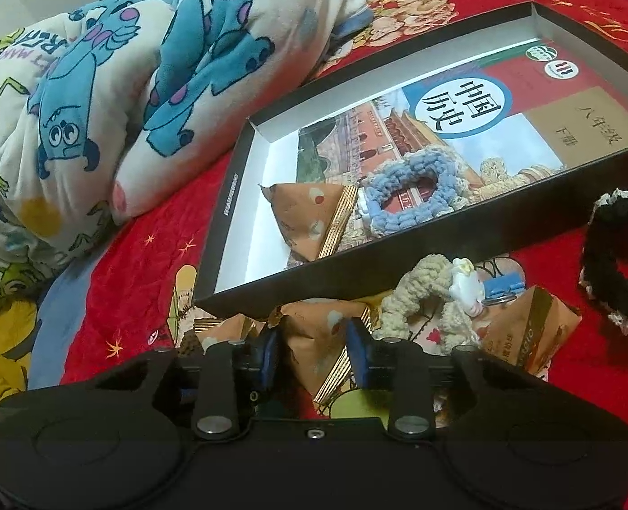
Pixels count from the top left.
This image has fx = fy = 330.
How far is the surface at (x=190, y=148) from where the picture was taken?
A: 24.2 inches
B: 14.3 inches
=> B
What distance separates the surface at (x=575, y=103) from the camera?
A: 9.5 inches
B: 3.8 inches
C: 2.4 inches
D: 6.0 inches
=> D
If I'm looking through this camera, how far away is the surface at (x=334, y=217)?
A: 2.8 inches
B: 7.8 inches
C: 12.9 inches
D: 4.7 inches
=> B
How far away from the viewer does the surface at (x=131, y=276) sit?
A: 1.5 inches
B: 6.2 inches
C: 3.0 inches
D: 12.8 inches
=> D
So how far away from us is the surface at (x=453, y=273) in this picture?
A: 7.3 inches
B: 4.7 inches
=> B
